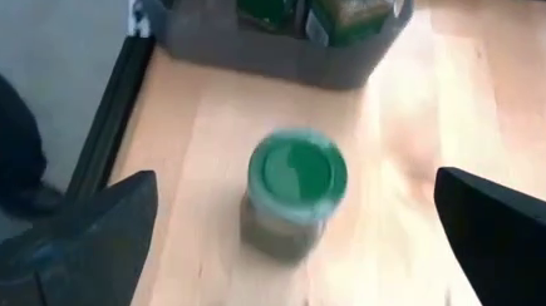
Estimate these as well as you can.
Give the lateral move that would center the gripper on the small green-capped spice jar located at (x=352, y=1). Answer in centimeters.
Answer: right by 5.1 cm
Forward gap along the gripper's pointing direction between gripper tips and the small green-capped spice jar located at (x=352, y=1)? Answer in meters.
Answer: approx. 0.165 m
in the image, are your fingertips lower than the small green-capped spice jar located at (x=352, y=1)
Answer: yes
